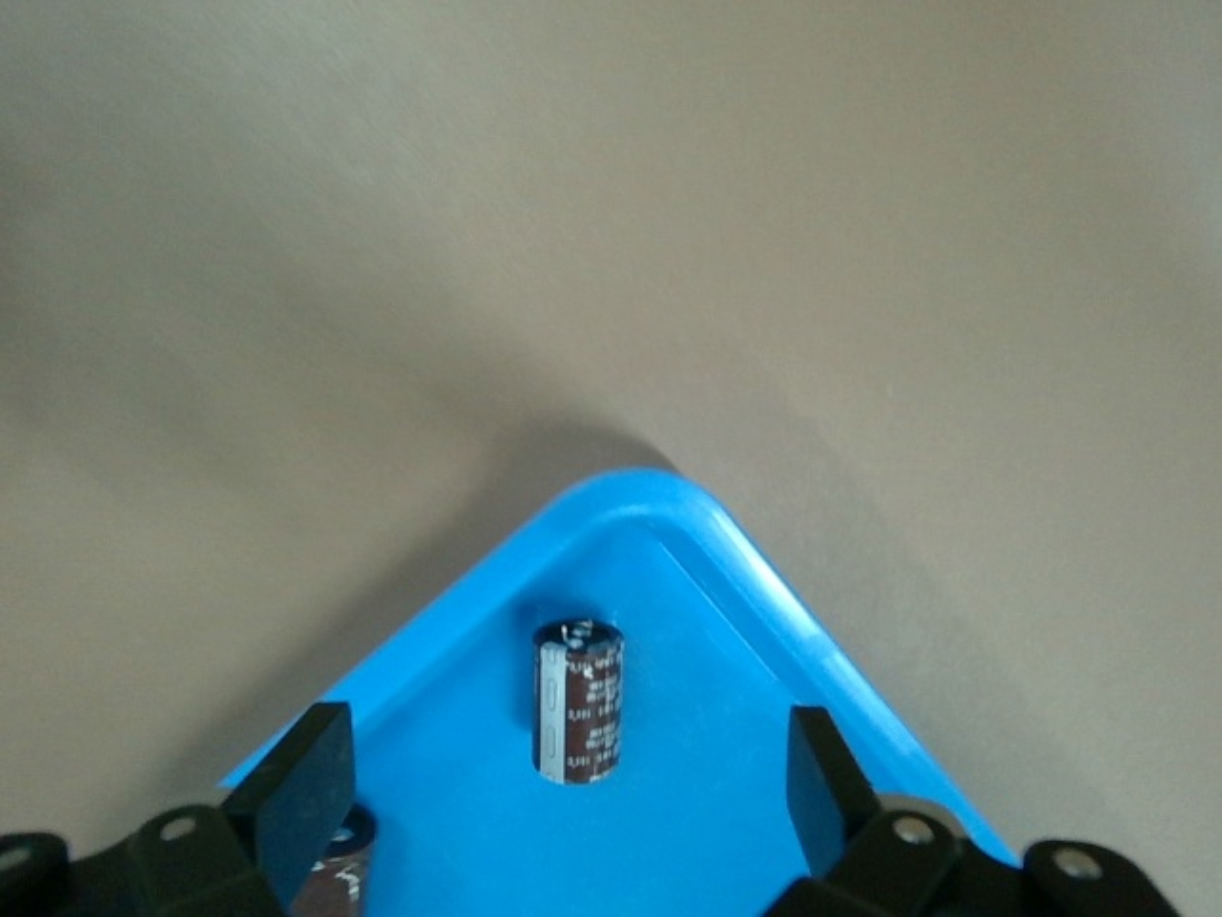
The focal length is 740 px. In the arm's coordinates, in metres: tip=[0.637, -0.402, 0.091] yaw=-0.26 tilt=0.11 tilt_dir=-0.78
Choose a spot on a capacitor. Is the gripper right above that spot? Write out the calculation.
Capacitor: at (579, 654)
Going straight down, the gripper lands at: (562, 617)
Gap right in the image ≈ 0.005 m
Gap up in the image ≈ -0.008 m
Image right, in the arm's axes = (cos(yaw), sin(yaw)) = (cos(-0.26), sin(-0.26)) = (0.966, -0.257)
Image up, in the arm's axes = (-sin(yaw), cos(yaw)) = (0.257, 0.966)
Move = gap right × image right + gap up × image up = 0.005 × (0.966, -0.257) + (-0.008) × (0.257, 0.966) = (0.003, -0.009) m
Target = tip + move = (0.637, -0.402) + (0.003, -0.009) = (0.640, -0.411) m
Distance to move = √(0.003² + (-0.009)²) = 0.009 m
Lined up (within 0.02 m)? 0.009 < 0.02, so yes
